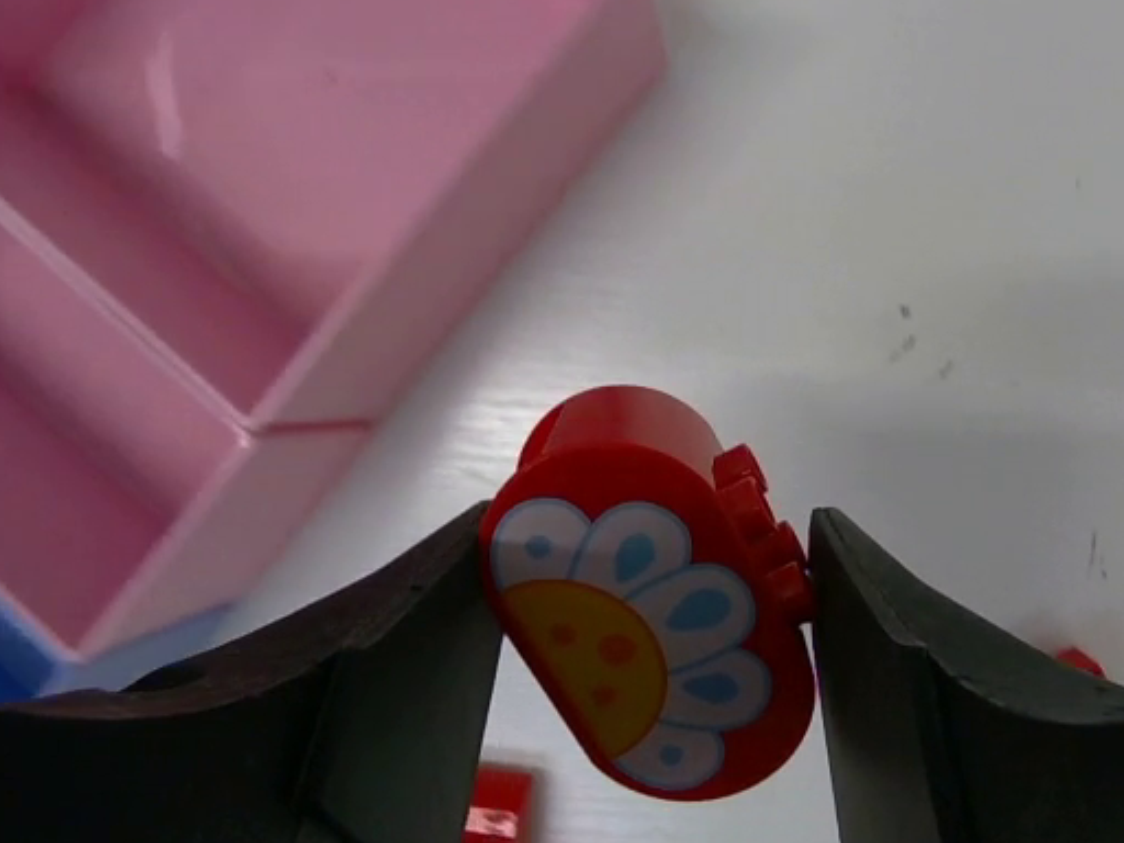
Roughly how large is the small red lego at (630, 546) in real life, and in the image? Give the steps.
Actual size ≈ 6.8 cm
Edges: (556, 406), (756, 782)
Size in pixels = √((756 − 556)² + (782 − 406)²) = 426 px
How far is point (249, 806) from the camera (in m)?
0.06
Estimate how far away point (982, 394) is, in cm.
26.1
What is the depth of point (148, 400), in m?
0.28
